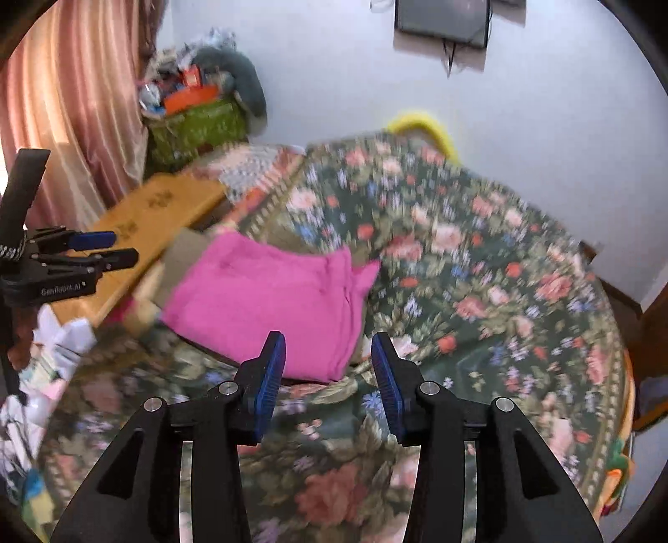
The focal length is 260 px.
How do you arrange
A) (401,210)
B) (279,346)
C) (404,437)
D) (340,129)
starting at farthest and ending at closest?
1. (340,129)
2. (401,210)
3. (279,346)
4. (404,437)

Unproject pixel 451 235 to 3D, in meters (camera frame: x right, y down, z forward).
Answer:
(0.204, -0.067, 0.381)

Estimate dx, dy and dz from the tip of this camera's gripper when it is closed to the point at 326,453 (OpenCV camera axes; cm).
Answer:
(-0.1, 10.2, 3.9)

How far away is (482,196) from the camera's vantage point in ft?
1.46

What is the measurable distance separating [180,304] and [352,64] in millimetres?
1283

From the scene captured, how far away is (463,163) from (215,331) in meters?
1.30

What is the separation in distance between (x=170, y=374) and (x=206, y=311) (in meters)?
0.10

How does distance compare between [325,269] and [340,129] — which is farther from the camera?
[340,129]

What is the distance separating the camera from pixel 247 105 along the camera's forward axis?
3.847ft

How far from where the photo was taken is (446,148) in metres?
1.04

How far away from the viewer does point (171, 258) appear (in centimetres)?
35.3

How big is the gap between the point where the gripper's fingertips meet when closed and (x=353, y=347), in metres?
0.10

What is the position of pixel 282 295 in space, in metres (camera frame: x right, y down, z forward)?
(-0.051, 0.021, 0.293)

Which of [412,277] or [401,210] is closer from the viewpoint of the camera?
[412,277]

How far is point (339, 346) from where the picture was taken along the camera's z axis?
232 mm

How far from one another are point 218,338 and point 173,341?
9.1 cm

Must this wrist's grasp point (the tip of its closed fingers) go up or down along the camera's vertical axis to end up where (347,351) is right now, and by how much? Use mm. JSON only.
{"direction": "down", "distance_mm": 29}

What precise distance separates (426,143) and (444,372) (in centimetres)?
120.2

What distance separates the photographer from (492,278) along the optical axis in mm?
333

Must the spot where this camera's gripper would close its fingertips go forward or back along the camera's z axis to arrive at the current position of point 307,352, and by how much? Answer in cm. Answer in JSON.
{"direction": "forward", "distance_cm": 10.4}

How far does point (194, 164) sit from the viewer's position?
30.78 inches

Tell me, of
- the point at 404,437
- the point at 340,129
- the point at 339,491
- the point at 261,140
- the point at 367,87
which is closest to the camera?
the point at 404,437

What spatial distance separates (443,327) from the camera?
0.22m

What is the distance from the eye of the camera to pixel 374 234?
42.2 cm

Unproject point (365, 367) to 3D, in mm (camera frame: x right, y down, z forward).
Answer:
(34, 79, 214)

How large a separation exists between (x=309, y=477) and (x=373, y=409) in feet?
0.26

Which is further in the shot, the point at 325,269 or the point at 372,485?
the point at 325,269
